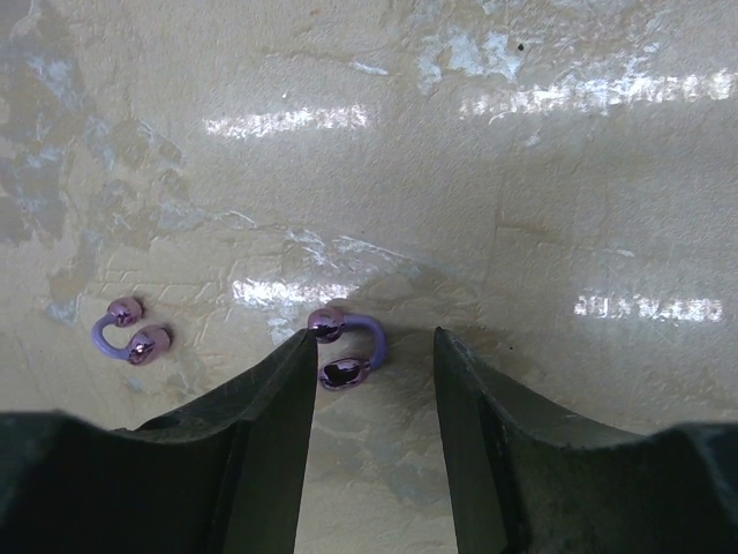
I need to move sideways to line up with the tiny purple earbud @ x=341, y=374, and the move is 1.1 centimetres to the left.
